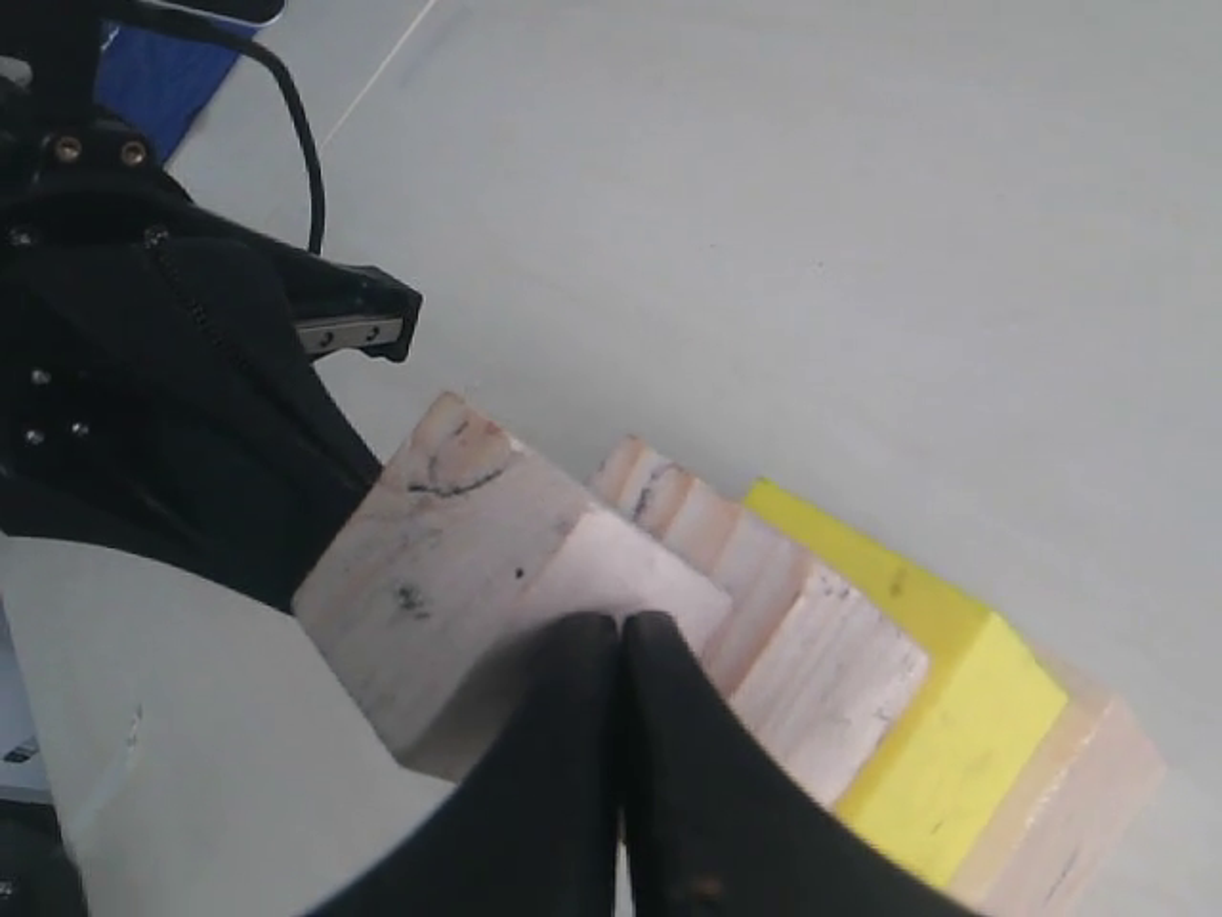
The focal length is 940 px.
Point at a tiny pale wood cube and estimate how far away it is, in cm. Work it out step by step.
Pixel: (472, 545)
Opposite edges: (397, 757), (591, 495)
Size in pixels = √((591 - 397)² + (757 - 495)²) = 326 px
True size ≈ 3.9 cm
Distance = focal length · true size / size in pixels = 940 · 3.9 / 326 = 11.2 cm
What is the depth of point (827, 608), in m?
0.143
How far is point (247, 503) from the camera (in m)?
0.185
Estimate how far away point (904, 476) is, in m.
0.346
